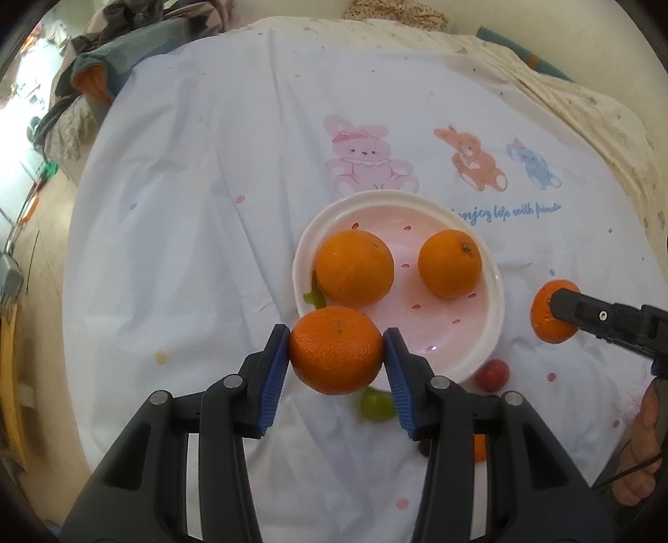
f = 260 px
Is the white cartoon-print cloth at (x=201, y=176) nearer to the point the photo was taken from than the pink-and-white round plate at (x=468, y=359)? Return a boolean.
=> false
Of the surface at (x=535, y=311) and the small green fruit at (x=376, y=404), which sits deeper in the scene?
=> the small green fruit at (x=376, y=404)
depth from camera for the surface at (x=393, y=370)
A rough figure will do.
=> 10 cm
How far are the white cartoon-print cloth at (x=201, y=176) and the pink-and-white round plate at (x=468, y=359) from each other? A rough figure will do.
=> 33 cm
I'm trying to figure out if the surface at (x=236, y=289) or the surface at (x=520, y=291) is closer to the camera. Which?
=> the surface at (x=236, y=289)
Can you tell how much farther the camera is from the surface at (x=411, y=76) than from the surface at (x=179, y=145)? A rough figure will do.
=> 18 cm
